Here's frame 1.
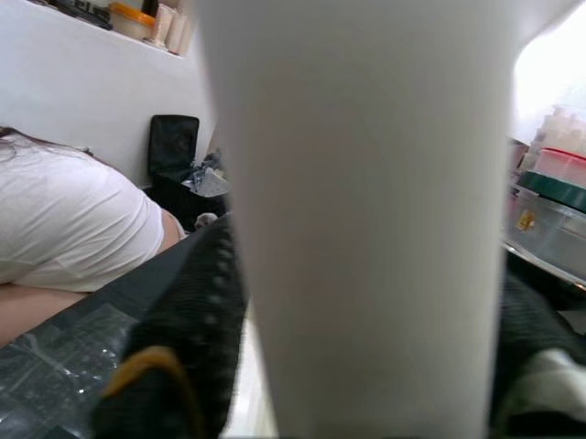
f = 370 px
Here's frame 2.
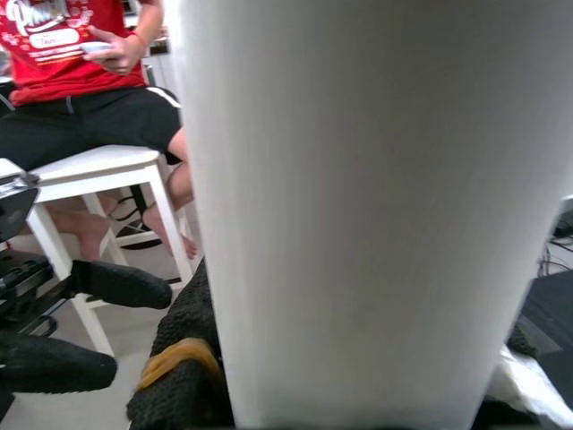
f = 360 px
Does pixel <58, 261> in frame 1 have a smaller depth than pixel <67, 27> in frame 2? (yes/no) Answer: Yes
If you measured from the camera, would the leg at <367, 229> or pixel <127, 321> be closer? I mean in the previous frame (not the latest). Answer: The leg at <367, 229>
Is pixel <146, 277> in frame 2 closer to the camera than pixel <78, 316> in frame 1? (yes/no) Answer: Yes
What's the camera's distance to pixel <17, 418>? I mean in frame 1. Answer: 0.222 m
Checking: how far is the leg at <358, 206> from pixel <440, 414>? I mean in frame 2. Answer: 0.043 m
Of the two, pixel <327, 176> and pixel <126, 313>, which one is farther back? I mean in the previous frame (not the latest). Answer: Pixel <126, 313>
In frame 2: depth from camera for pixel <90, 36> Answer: 0.952 m
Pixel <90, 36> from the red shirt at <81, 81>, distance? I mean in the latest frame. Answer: 0.122 m
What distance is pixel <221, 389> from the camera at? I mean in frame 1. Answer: 0.062 m
